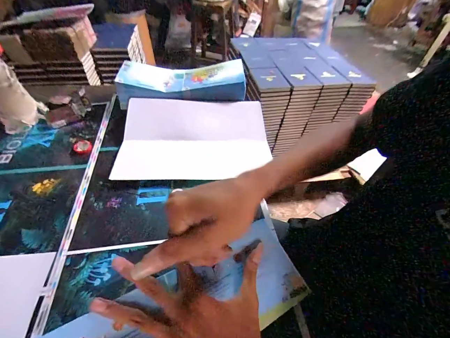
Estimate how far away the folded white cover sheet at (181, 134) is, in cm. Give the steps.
Endpoints: (115, 158), (272, 157)
Real size ≈ 35.3 cm
Size in pixels = √((272 − 115)² + (158 − 157)²) = 157 px
Focal length ≈ 220 px
Distance = focal length × real size / size in pixels = 220 × 35.3 / 157 = 49.5 cm
